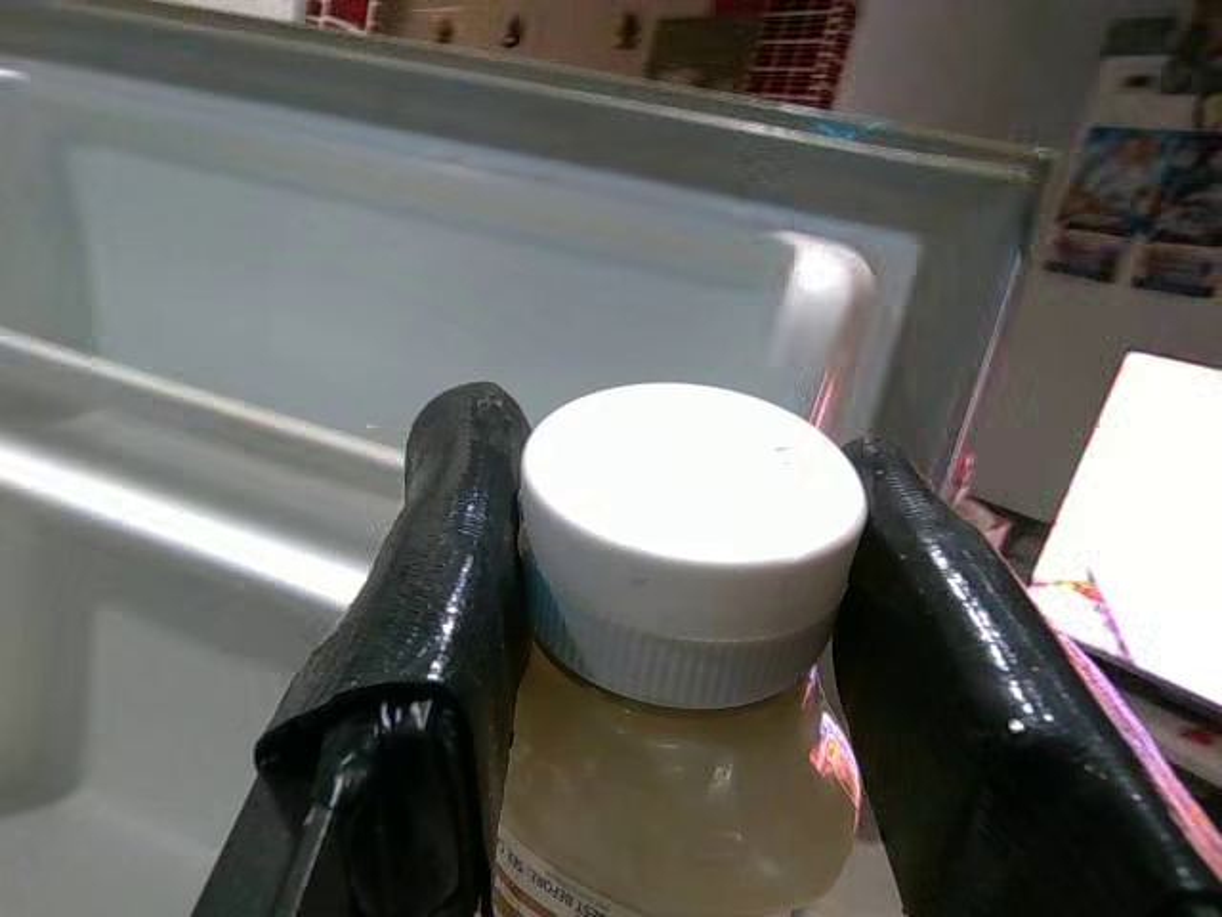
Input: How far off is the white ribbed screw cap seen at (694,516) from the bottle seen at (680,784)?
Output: About 3 cm
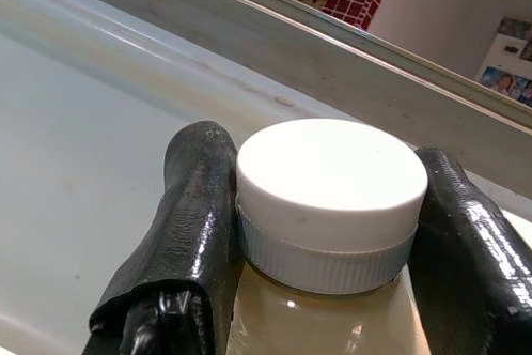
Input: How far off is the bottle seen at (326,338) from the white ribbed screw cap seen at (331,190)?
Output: About 3 cm
